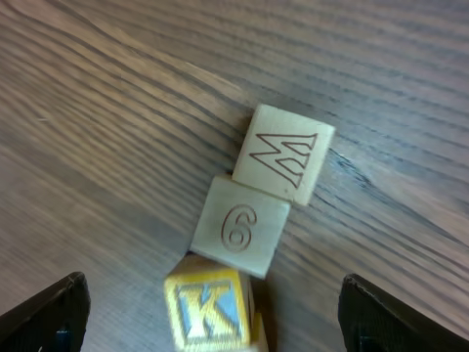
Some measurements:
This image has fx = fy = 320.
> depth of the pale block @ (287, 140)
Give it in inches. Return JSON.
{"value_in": 4.4}
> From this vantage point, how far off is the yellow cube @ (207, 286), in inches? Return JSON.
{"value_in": 4.7}
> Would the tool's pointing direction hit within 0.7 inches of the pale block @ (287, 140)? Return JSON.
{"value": false}
